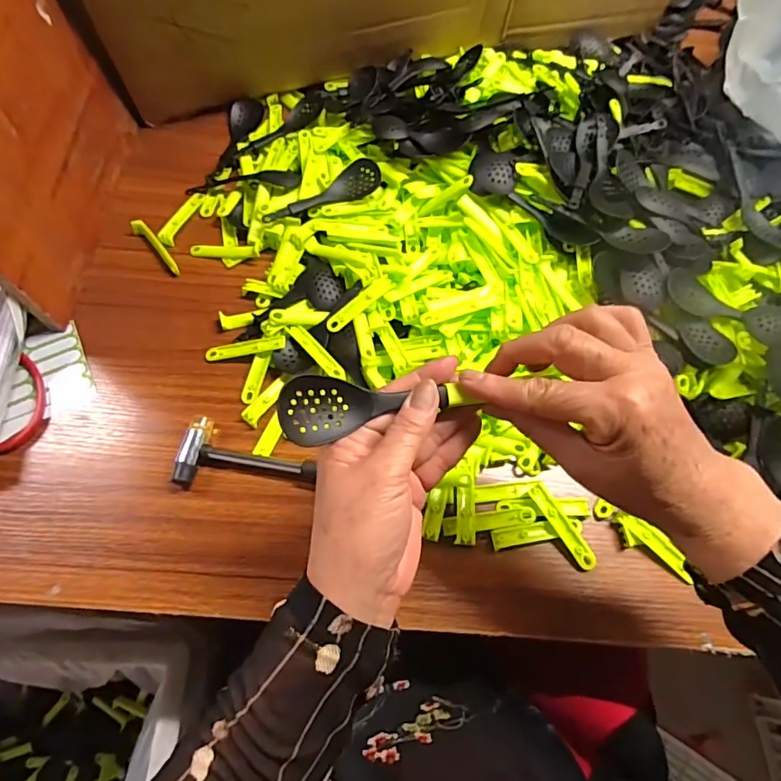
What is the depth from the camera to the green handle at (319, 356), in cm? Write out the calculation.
Edge pixels: (291, 326), (342, 379)
True span parallel to the image plane ≈ 6.8 cm
Span in the image = √((342 - 291)² + (379 - 326)²) = 74 px
Focal length ≈ 500 px
Distance from the camera = focal length × true span / span in the image = 500 × 6.8 / 74 = 45.9 cm
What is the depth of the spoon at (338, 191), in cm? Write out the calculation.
Edge pixels: (267, 222), (371, 159)
True span parallel to the image plane ≈ 12.6 cm
Span in the image = √((371 - 267)² + (222 - 159)²) = 122 px
Distance from the camera = focal length × true span / span in the image = 500 × 12.6 / 122 = 51.6 cm
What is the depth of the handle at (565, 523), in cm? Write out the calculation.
Edge pixels: (536, 483), (594, 567)
True span parallel to the image plane ≈ 8.4 cm
Span in the image = √((594 - 536)² + (567 - 483)²) = 102 px
Distance from the camera = focal length × true span / span in the image = 500 × 8.4 / 102 = 41.2 cm
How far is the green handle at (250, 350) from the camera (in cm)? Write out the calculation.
Edge pixels: (204, 357), (286, 341)
True span parallel to the image plane ≈ 7.8 cm
Span in the image = √((286 - 204)² + (357 - 341)²) = 84 px
Distance from the camera = focal length × true span / span in the image = 500 × 7.8 / 84 = 46.4 cm
